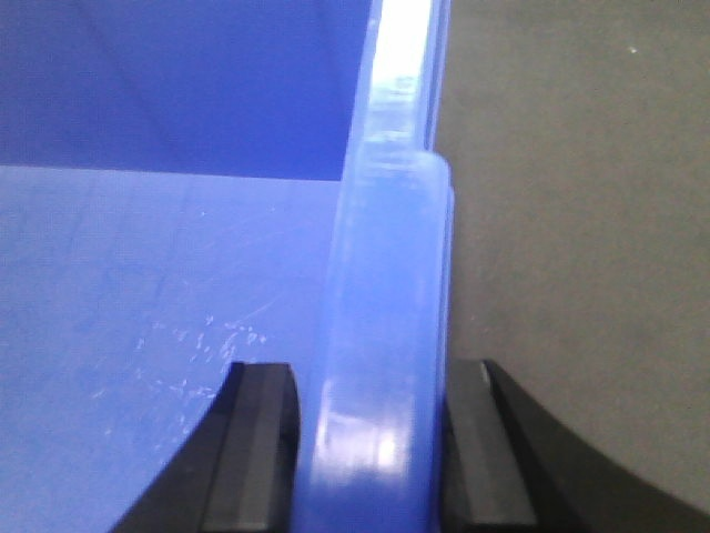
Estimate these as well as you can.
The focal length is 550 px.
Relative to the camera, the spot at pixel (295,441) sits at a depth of 0.10 m.
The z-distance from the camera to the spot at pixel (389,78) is 0.13 m.
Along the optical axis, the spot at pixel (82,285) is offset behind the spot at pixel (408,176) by 0.20 m.
